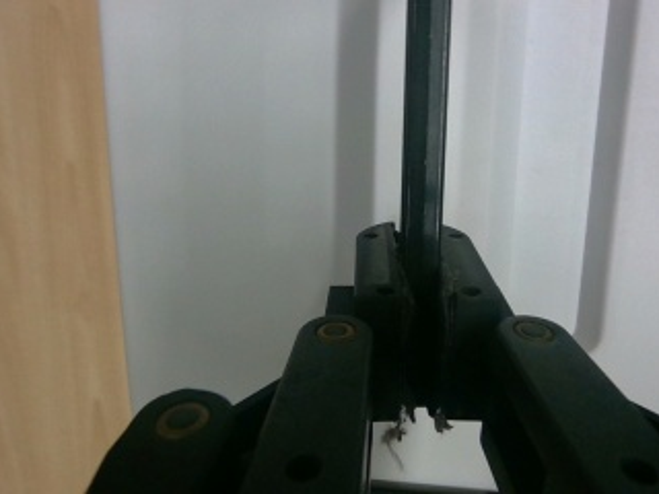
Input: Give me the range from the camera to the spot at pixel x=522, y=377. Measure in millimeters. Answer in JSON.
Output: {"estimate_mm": 62}
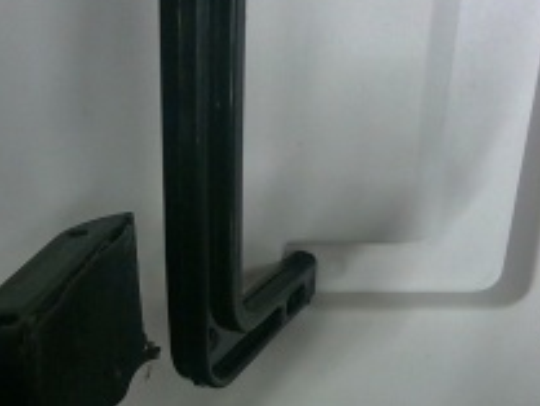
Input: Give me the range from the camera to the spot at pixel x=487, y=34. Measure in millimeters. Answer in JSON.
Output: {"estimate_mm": 121}
